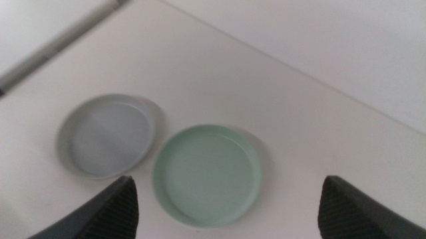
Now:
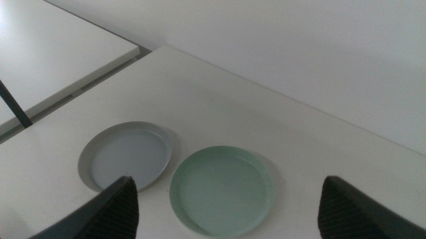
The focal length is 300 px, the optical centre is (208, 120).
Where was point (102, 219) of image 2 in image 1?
on the gripper
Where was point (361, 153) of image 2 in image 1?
[357, 130]
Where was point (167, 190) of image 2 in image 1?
[150, 173]
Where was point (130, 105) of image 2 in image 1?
[109, 72]
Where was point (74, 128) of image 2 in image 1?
[50, 100]
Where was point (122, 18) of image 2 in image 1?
out of view
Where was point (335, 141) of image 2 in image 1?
[331, 117]
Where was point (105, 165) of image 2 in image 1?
[84, 144]
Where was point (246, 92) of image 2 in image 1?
[238, 57]
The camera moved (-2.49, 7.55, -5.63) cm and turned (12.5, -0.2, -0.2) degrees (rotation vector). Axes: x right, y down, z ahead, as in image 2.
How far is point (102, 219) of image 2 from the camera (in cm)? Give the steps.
Same point in image 1: it moves with the camera, so can't triangulate
Depth by eye ≈ 8.7 cm
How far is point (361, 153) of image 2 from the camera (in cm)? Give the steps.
Same point in image 1: (357, 130)
Lens distortion: small
Without the rotation = (357, 130) rotated by (-12.5, 0.2, 0.2) degrees = (363, 198)
Parallax in y = 198 − 153 = 45 px
Pixels from centre = 198 − 120 = 78 px
Depth = (focal length × move down − pixels from centre × move ahead) / parallax = (300 × 7.55 − 78 × (-5.63)) / 45 = (2265 − (-439.14)) / 45 = 2704.14 / 45 = 60.1 cm
